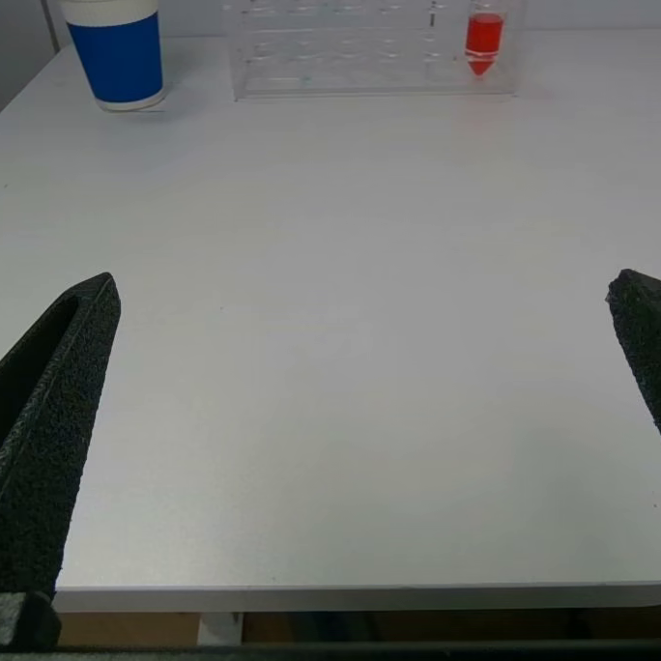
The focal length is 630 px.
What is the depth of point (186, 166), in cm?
44.5
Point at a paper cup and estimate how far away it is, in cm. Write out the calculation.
Location: (106, 0)
Endpoints: (75, 43), (159, 38)
Size in the image = sqrt((159 - 75)^2 + (43 - 38)^2) = 84 px
True size ≈ 6.4 cm
Distance from the camera = focal length * true size / size in the image = 630 * 6.4 / 84 = 48.0 cm
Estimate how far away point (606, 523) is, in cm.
22.8
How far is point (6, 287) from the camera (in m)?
0.35
